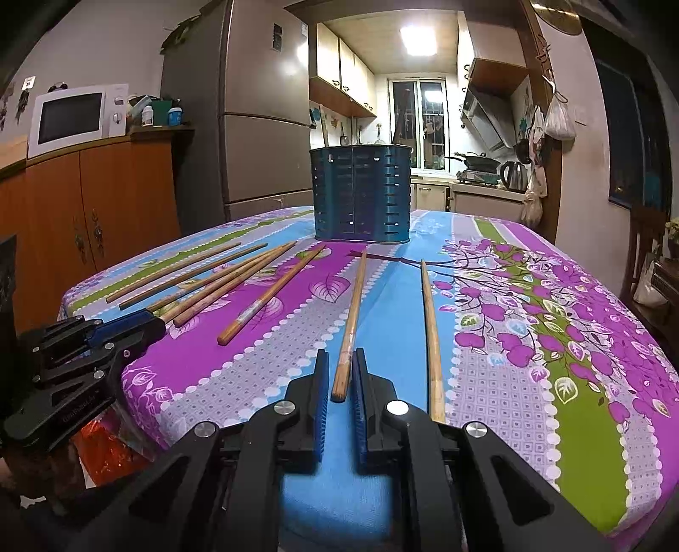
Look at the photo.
Pixel (x=339, y=64): less than 80 cm from camera? Answer yes or no. No.
Pixel (x=441, y=181): less than 200 cm from camera? Answer yes or no. No.
The tall fridge at pixel (x=263, y=127): less than 50 cm from camera? Answer yes or no. No.
The blue slotted utensil holder at pixel (x=361, y=195): less than 10 cm from camera? Answer yes or no. No.
Pixel (x=450, y=428): less than 5 cm from camera? Answer yes or no. No.
